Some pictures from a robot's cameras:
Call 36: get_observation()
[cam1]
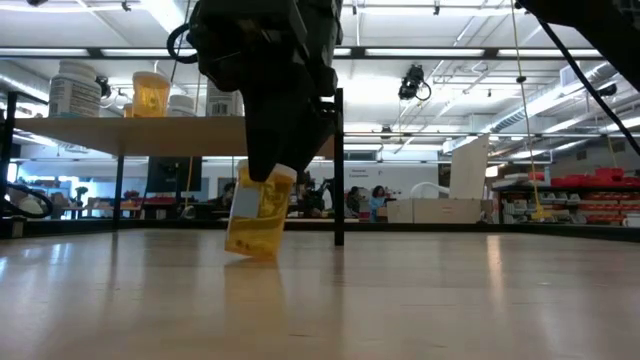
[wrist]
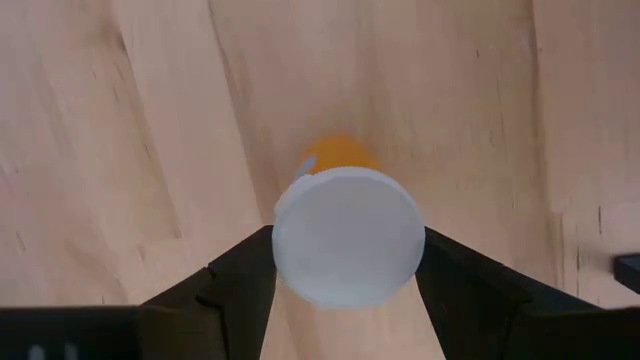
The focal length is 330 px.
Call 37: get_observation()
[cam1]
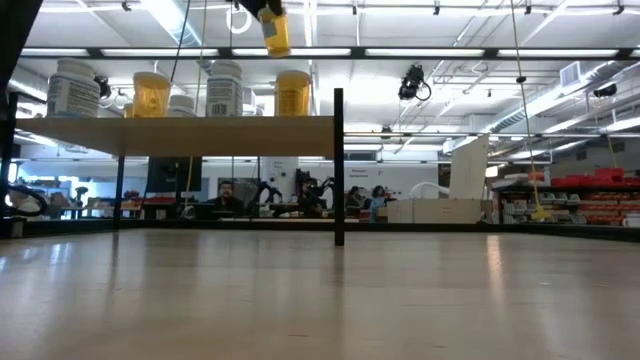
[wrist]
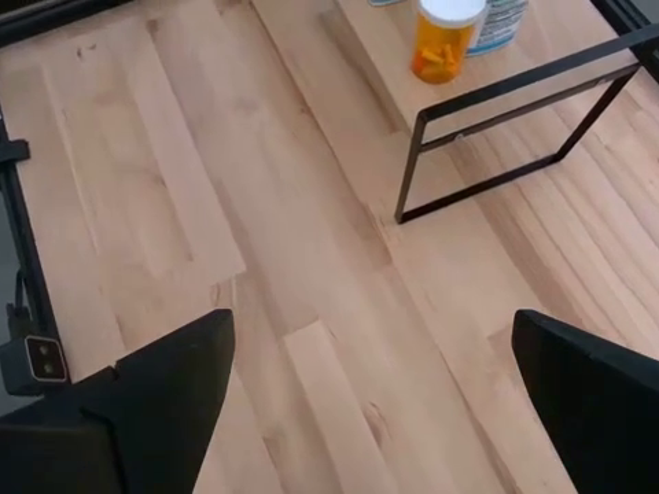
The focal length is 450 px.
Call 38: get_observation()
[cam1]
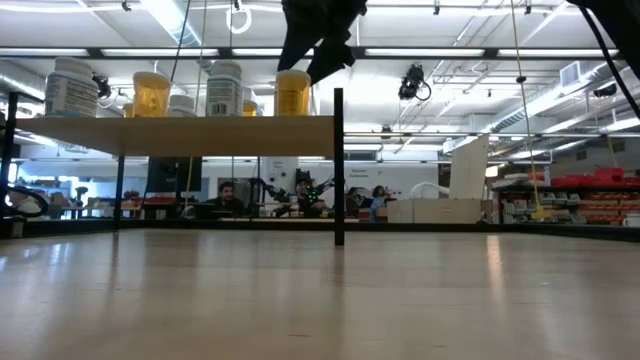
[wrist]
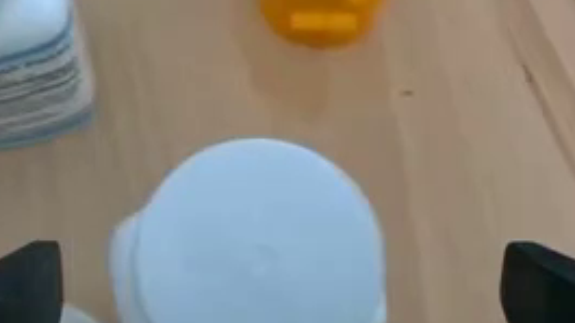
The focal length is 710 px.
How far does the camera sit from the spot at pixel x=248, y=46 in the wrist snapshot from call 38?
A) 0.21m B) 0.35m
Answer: A
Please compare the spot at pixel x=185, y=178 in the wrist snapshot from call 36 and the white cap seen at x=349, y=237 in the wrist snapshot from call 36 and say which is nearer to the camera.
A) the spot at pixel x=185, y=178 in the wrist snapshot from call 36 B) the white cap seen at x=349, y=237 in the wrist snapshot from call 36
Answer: B
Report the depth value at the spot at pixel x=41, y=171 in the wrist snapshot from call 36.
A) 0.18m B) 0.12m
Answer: A
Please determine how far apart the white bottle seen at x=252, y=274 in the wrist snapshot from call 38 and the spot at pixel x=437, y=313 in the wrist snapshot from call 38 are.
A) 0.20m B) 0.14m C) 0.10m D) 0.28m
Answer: C
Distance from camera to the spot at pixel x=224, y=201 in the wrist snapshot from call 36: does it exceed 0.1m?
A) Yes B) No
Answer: A
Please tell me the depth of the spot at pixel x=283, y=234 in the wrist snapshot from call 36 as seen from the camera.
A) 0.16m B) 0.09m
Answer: B
